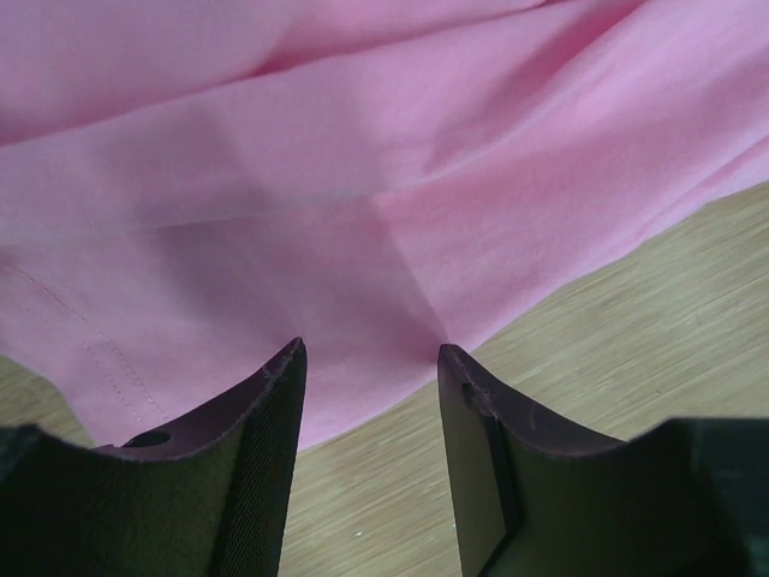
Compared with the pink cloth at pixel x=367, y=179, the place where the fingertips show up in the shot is lower.
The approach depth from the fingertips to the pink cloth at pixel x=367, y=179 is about 2.2 centimetres.
